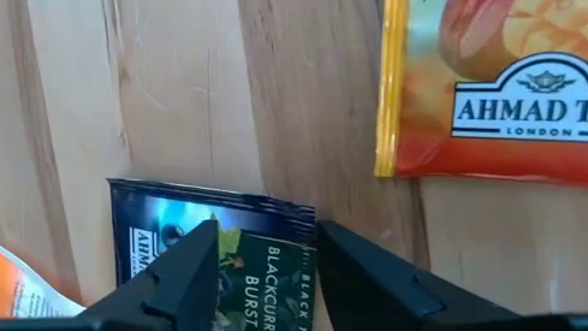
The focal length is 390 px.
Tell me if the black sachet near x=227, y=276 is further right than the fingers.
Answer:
no
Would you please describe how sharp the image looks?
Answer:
The image is a little soft, but the larger lettering is still readable.
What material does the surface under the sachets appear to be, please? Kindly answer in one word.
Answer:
Wood
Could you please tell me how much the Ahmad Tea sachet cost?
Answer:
I can't tell from the photo how much it cost.
